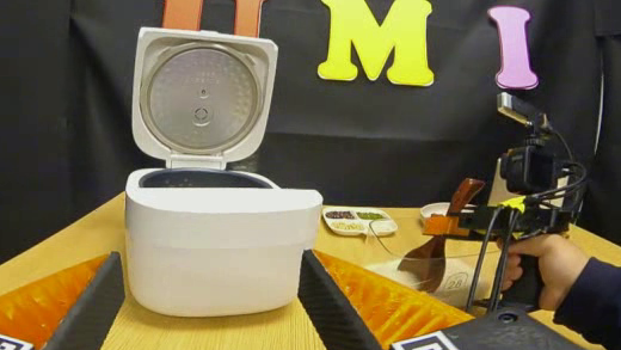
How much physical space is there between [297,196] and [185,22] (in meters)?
0.725

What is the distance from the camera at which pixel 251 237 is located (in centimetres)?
39.4

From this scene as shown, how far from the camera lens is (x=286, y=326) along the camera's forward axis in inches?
17.32

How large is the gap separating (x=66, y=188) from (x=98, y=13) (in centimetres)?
56.4

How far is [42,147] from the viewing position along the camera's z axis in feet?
2.627

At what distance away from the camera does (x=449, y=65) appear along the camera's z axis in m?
0.997

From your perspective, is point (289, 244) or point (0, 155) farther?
point (0, 155)

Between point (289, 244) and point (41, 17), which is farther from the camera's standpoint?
point (41, 17)

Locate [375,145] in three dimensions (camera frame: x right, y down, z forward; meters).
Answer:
(0.180, -0.087, 1.040)

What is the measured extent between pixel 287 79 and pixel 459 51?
1.670 feet

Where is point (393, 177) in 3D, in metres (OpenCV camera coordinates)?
(0.235, 0.015, 1.067)

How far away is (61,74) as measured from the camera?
808mm

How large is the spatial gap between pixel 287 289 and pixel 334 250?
248 mm

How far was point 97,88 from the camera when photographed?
0.882 metres

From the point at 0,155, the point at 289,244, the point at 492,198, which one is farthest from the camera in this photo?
the point at 492,198

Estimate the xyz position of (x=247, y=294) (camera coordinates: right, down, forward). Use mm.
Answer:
(-65, 161, 425)

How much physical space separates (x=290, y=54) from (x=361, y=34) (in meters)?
0.207

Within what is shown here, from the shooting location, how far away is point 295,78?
3.196 ft

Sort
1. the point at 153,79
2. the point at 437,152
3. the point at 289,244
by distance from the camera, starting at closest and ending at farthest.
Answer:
the point at 289,244
the point at 153,79
the point at 437,152

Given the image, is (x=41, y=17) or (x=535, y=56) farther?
(x=535, y=56)

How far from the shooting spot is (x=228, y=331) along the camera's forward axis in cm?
41.2

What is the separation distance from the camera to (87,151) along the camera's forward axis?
2.981 ft

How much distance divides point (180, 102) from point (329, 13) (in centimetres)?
57.7
